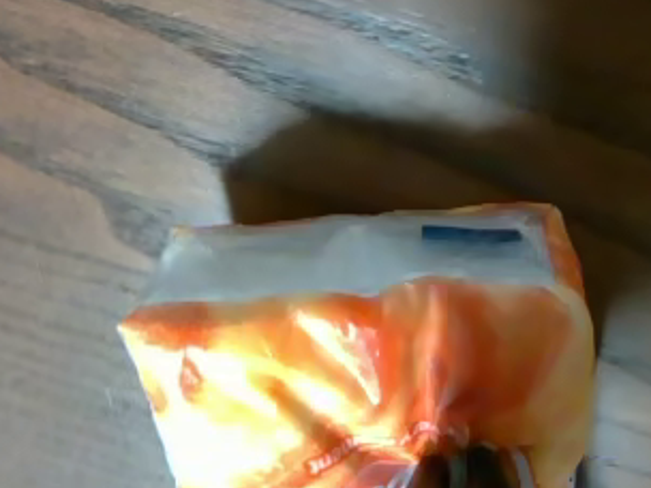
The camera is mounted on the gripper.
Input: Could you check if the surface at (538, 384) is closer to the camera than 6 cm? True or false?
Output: false
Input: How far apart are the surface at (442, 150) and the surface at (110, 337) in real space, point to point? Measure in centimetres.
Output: 6.7 cm
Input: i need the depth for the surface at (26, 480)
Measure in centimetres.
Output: 15.0 cm
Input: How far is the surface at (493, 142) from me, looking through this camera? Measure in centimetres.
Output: 8.5 cm
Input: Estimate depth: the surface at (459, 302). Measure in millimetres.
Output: 80 mm
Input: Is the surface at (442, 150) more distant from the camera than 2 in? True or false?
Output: true
